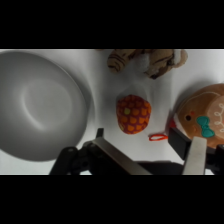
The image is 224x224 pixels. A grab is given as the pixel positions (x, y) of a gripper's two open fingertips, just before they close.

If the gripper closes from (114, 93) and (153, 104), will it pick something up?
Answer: No

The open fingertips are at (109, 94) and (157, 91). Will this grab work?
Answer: No

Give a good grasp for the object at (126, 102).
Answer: [[111, 123], [154, 101]]

